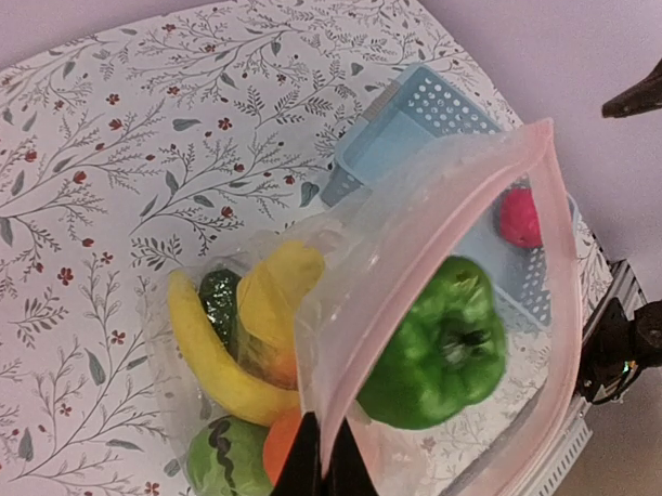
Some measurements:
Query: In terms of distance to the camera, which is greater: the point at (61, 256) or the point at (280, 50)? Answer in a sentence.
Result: Depth comparison of the point at (61, 256) and the point at (280, 50): the farther is the point at (280, 50).
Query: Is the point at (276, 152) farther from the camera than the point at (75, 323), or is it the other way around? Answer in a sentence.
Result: Measured from the camera, the farther of the point at (276, 152) and the point at (75, 323) is the point at (276, 152).
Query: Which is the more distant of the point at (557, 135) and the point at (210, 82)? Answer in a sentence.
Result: Of the point at (557, 135) and the point at (210, 82), the one with the larger depth is the point at (557, 135).
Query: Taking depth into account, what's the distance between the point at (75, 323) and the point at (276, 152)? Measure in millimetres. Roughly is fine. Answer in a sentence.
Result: The real-world distance between the point at (75, 323) and the point at (276, 152) is approximately 275 millimeters.
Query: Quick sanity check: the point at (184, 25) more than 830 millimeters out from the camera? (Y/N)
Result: N
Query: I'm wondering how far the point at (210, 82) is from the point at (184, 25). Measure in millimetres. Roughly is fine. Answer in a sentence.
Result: From the point at (184, 25) to the point at (210, 82) it is 124 millimeters.
